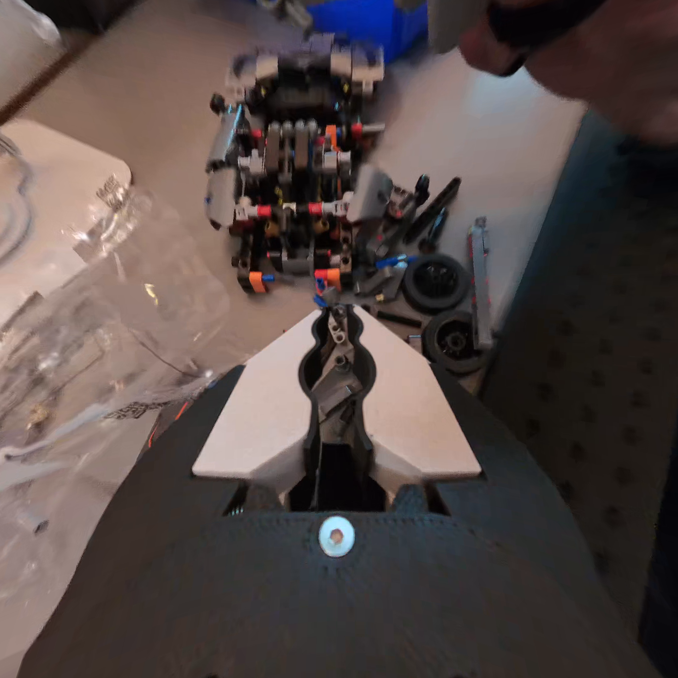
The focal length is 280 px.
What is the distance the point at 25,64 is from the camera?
0.312 m

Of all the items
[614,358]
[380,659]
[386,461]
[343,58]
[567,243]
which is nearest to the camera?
[380,659]

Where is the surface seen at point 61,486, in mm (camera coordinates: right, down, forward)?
(-175, 93, 180)

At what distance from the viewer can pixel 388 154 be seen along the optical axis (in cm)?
24.7

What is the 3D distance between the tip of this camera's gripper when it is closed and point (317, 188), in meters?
0.100

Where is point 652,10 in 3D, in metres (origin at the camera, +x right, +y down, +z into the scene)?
(0.120, -0.126, 0.109)

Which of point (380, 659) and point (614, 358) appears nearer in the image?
point (380, 659)

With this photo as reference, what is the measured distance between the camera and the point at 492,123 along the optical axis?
0.821 ft

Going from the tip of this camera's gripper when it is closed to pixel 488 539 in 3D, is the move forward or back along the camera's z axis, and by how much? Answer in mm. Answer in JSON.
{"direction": "back", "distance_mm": 103}

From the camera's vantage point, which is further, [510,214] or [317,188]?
[510,214]

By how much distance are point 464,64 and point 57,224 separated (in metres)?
0.398

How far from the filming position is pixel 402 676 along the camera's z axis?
1.43 inches

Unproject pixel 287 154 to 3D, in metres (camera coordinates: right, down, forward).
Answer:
(-0.030, -0.109, 0.169)

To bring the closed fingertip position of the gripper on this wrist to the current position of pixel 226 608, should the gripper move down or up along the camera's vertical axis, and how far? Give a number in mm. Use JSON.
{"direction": "down", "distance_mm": 55}

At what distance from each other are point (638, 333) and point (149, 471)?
0.809 ft

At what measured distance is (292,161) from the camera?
0.557 ft

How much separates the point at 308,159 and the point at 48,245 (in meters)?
0.231

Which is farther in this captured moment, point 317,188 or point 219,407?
point 317,188

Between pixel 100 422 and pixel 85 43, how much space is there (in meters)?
0.429

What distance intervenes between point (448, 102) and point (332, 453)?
317 millimetres

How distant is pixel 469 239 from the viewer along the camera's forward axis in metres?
0.210

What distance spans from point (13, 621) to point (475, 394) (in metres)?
0.298

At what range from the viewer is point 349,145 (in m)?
0.232

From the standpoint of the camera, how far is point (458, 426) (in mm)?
74

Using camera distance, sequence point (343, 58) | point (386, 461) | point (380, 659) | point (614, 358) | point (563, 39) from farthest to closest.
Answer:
1. point (343, 58)
2. point (614, 358)
3. point (563, 39)
4. point (386, 461)
5. point (380, 659)

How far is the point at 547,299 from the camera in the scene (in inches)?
7.07

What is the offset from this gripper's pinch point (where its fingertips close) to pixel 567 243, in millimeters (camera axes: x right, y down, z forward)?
(153, -49, 39)
